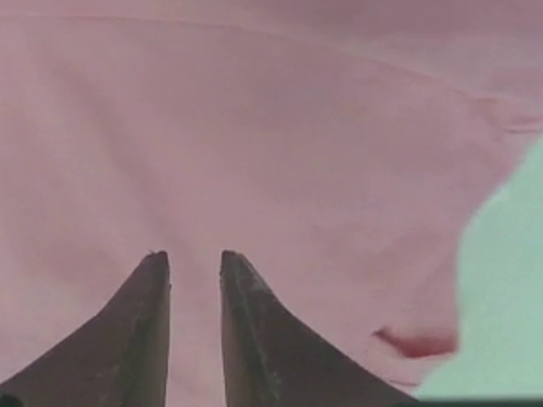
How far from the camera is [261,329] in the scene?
0.096m

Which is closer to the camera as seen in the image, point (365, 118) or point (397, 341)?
point (365, 118)

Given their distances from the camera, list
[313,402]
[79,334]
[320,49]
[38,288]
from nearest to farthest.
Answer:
[313,402] < [79,334] < [320,49] < [38,288]

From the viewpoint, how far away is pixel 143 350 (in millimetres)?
89

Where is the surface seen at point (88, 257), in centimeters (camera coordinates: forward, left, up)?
(25.4, 6.9, -2.0)

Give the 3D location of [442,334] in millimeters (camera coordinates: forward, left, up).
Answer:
(268, -63, -49)

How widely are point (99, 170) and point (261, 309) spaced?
14.6 centimetres

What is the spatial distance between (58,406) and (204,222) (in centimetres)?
17.7

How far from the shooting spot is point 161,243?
25.0 centimetres

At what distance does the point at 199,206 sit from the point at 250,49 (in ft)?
0.195

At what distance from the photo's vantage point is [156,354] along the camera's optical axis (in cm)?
9.8

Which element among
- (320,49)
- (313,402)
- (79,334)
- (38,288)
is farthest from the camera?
(38,288)

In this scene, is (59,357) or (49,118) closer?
(59,357)

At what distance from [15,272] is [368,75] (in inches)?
5.97

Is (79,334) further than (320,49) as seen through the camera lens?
No

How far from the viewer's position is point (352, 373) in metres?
0.082

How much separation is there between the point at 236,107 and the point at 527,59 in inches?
3.52

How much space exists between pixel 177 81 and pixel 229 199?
4.6 cm

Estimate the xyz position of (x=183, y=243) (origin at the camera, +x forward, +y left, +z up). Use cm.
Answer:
(24.9, 3.3, -1.4)

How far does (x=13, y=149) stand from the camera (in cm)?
23.2

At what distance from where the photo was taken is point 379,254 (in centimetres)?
25.0

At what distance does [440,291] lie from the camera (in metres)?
0.258

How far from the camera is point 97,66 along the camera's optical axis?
0.217m
